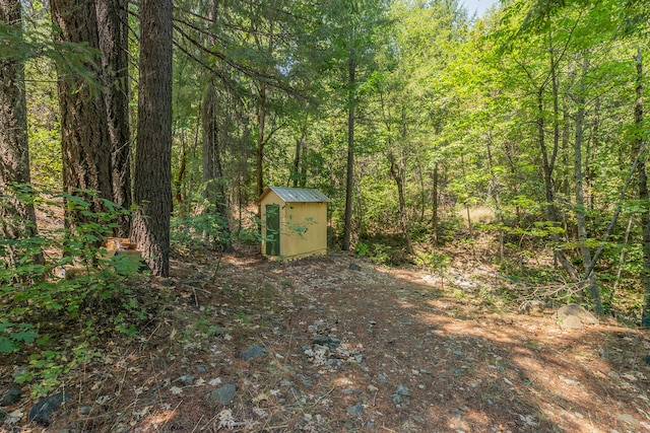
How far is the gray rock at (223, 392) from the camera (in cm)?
212.5
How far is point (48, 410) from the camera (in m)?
1.78
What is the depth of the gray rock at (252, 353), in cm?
276.6
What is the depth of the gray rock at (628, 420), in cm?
242.0
